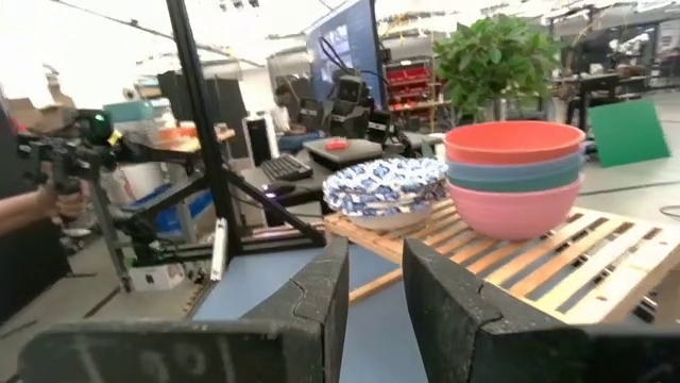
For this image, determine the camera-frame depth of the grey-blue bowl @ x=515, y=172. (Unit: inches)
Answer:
Around 13.8 inches.
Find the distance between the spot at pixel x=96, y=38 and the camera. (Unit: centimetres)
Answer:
Around 340.0 centimetres.
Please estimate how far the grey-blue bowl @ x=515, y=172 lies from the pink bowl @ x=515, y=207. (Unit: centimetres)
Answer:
Around 3.9 centimetres.
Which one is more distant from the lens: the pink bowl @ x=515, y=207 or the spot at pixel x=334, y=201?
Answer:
The spot at pixel x=334, y=201.
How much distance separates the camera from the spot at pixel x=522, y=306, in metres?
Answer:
Around 0.062 metres.
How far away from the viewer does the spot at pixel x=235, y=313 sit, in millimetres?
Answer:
Around 707 millimetres.
